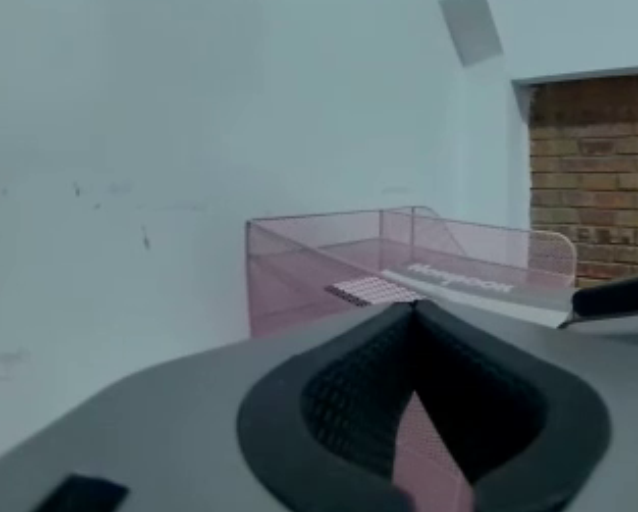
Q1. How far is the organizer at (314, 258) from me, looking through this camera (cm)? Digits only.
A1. 25.7

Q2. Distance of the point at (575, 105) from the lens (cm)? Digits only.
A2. 64.4

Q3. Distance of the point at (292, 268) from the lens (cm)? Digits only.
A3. 29.5

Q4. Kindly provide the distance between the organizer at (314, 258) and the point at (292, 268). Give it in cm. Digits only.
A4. 4.4

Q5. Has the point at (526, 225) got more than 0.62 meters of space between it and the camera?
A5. yes

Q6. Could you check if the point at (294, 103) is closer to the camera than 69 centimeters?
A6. yes

